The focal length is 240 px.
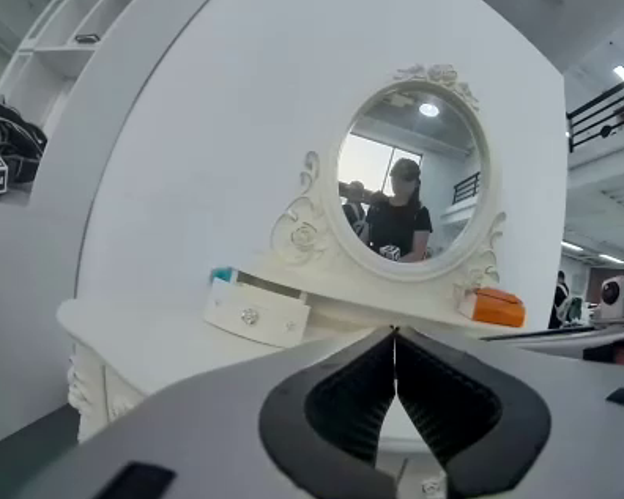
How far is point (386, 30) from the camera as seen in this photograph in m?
0.616

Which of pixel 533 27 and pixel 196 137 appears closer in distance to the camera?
pixel 196 137

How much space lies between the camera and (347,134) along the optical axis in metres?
0.629

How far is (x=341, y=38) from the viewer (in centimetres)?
63.9

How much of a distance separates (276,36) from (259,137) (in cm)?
40.7

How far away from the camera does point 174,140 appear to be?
73.3cm

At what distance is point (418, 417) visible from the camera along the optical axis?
0.087 metres

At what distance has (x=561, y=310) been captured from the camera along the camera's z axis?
7.359ft

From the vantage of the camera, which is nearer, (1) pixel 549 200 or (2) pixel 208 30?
(1) pixel 549 200

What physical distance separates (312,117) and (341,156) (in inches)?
6.00

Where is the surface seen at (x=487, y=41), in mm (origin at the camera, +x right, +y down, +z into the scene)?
(668, -875, 572)

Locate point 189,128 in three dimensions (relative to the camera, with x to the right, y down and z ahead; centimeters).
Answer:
(-41.8, -37.1, 72.5)

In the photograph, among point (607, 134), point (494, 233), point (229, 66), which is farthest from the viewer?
point (607, 134)

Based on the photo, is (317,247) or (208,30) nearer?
(317,247)

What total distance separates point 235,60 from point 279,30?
0.193m

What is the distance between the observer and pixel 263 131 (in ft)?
2.248

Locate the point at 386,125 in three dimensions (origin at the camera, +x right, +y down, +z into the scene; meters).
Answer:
(0.214, -0.385, 0.643)

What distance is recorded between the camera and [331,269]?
2.075ft

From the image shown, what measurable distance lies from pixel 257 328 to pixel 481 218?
0.628 meters

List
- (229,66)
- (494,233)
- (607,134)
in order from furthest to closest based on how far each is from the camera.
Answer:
(607,134) > (229,66) > (494,233)

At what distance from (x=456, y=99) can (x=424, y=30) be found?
1.154ft

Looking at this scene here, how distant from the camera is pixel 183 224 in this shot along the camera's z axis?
0.725 metres

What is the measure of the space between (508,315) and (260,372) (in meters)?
0.628
